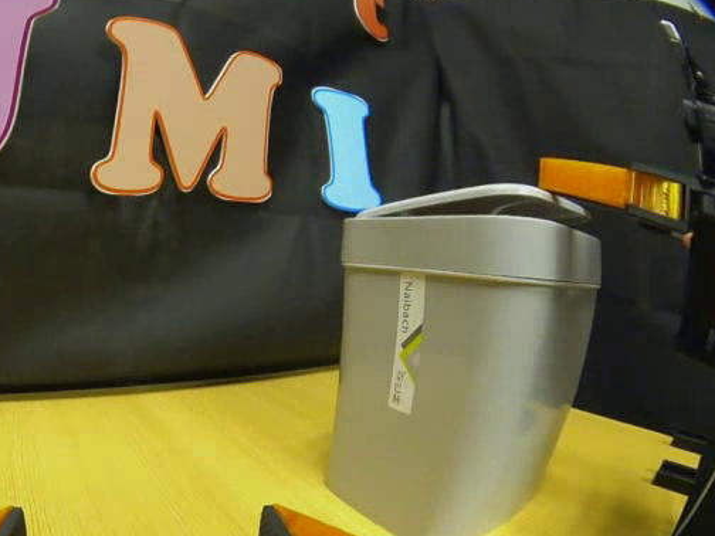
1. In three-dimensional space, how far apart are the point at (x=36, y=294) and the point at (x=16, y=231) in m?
0.095 m.
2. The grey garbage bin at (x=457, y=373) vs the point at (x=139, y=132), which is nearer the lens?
The grey garbage bin at (x=457, y=373).
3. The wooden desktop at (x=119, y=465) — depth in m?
0.350 m.
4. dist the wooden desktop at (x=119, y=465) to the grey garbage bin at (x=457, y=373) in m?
0.323 m.
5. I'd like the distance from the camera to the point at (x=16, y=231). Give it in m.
0.417 m.
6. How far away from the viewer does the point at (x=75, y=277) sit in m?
0.481 m.
